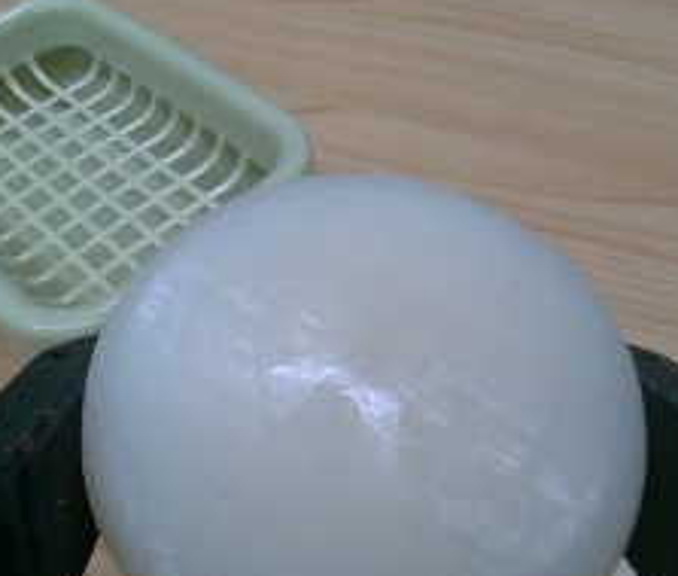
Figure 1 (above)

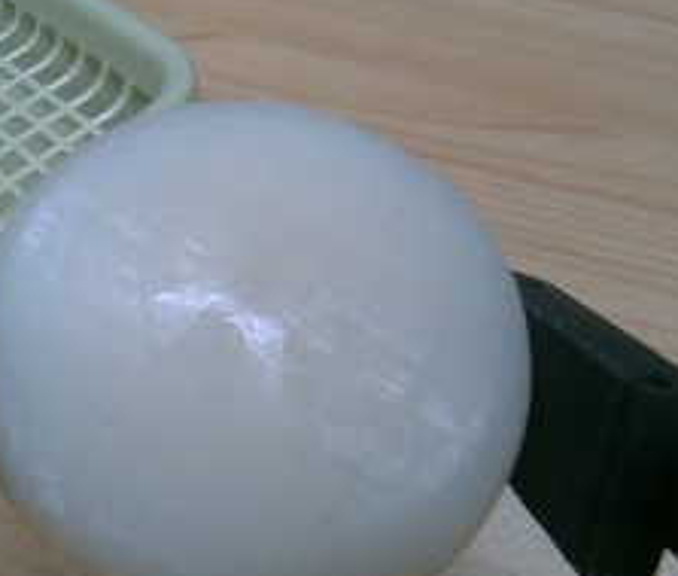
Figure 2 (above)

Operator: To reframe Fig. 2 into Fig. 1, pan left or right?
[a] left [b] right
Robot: a
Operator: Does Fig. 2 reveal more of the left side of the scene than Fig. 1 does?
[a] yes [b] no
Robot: b
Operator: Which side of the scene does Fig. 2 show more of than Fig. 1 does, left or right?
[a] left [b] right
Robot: b
